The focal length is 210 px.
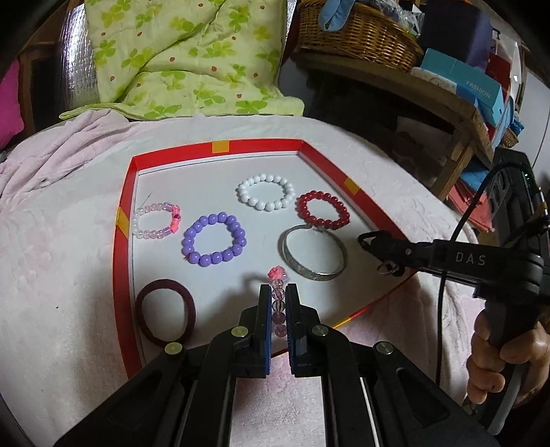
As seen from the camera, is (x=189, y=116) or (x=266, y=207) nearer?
(x=266, y=207)

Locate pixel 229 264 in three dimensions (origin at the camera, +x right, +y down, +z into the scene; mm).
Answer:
(-37, 23, 168)

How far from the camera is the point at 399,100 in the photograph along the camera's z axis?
63.4 centimetres

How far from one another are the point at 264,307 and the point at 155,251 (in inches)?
4.71

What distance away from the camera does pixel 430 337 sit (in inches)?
5.93

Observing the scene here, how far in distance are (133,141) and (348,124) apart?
3.021ft

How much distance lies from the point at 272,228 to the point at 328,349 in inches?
5.78

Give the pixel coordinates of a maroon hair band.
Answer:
[165, 316]

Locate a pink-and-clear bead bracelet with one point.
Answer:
(277, 301)

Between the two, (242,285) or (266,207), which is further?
(266,207)

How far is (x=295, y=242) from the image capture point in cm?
19.7

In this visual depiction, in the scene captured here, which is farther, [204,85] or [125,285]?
[204,85]

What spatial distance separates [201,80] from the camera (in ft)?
1.743

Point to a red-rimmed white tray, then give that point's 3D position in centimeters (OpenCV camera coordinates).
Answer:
[220, 147], at (-7.8, -12.6, 27.6)

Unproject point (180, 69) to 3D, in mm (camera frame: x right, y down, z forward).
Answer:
(-318, -563, 495)

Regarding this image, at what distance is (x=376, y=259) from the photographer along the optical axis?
0.670ft

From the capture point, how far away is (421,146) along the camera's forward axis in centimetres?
60.3

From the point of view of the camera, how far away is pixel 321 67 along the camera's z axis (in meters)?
0.606

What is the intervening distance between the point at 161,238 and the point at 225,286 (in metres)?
0.076

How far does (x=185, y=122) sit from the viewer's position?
0.422 meters

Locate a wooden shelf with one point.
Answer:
[447, 100]

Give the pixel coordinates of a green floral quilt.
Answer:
[185, 55]

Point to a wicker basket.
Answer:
(357, 31)
